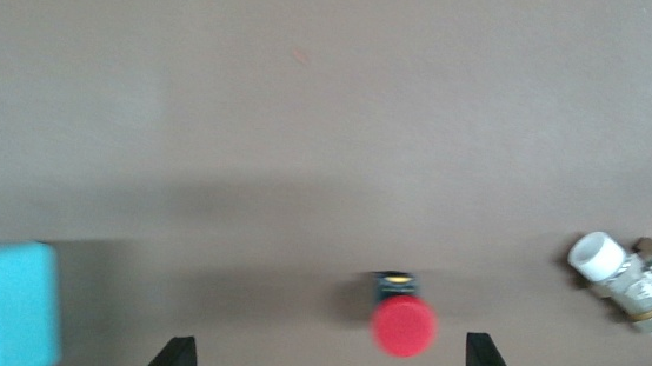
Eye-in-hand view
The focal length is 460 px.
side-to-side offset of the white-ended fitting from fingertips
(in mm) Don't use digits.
Right: two hundred eighteen millimetres.
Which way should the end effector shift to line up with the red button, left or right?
Right.
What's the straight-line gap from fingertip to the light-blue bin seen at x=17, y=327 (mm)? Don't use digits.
Two hundred sixty-seven millimetres.
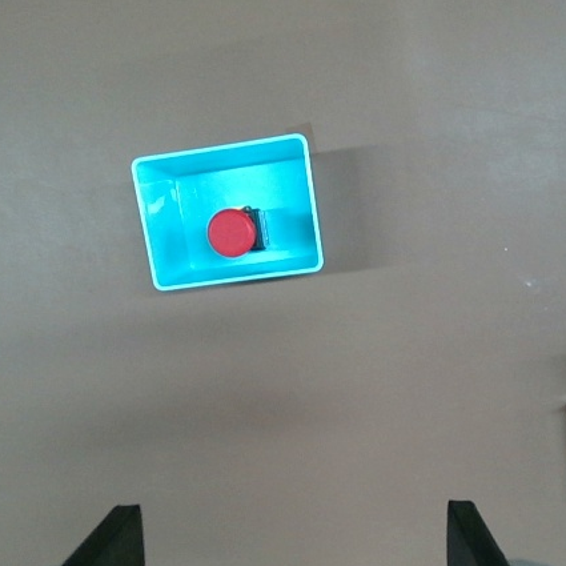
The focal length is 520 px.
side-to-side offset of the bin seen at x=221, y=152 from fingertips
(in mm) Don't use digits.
Left: eighty millimetres.
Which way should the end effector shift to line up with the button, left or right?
Left.
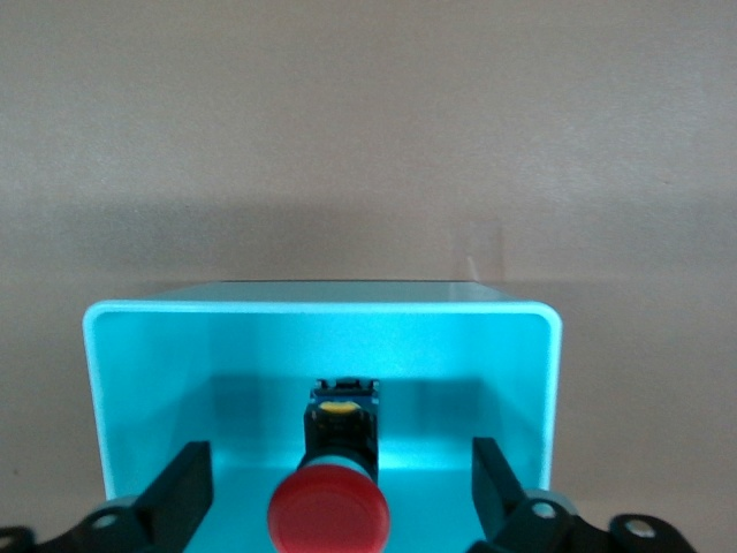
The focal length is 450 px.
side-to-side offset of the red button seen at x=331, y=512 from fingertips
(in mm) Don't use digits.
Left: three millimetres.
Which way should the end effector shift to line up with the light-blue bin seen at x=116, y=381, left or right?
Left.
